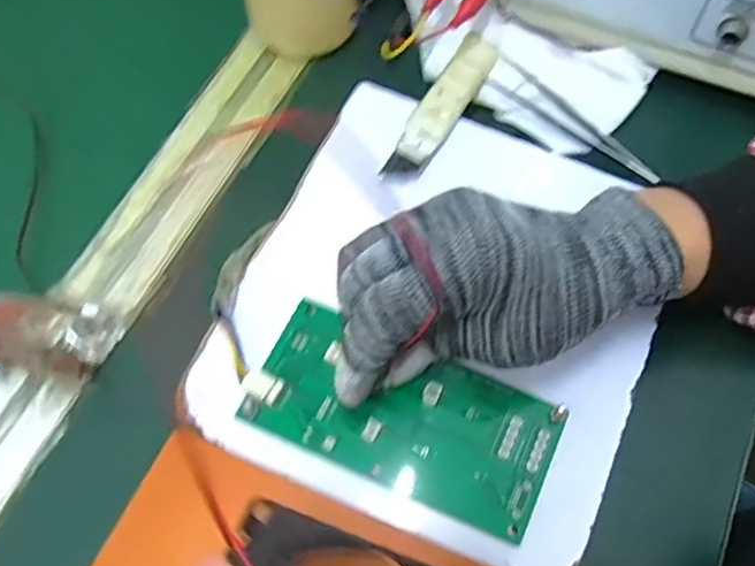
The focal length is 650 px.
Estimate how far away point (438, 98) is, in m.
0.347
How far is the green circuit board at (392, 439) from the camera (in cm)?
28.8
